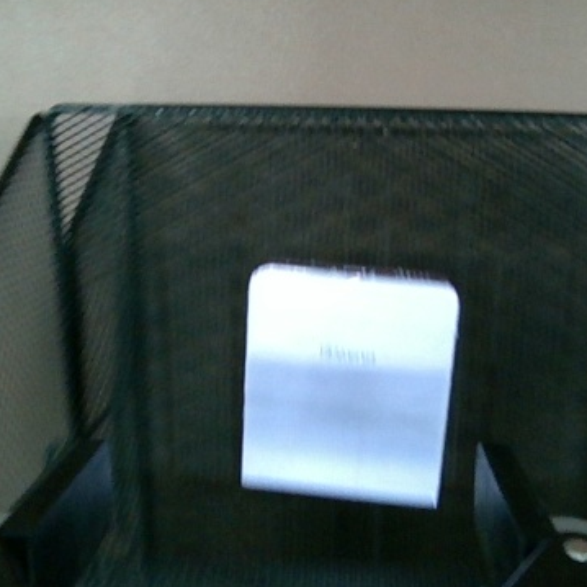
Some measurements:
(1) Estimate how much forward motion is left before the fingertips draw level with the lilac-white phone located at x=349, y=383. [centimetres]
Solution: 6.4
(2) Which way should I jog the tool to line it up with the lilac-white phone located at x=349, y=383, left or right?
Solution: right
